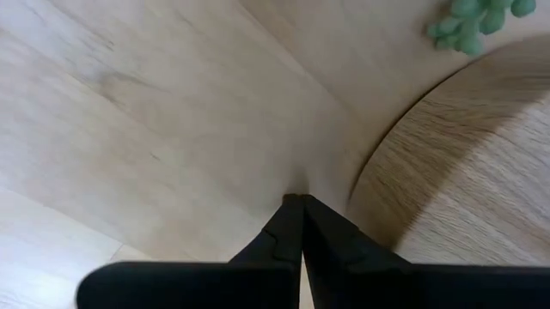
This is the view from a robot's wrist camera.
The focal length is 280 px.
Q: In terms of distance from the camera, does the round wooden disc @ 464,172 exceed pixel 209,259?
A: No.
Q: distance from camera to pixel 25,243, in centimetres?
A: 9.5cm.
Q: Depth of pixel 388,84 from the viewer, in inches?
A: 3.5in.
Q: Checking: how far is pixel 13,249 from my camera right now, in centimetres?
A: 9.5cm.
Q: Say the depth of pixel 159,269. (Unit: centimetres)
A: 3.5cm.
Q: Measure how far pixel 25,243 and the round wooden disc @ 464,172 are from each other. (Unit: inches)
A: 5.6in.
